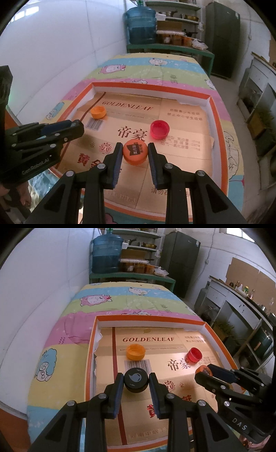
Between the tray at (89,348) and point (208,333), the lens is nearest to the tray at (89,348).
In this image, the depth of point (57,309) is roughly 24.0 cm.
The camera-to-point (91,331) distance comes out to 21.7 cm.
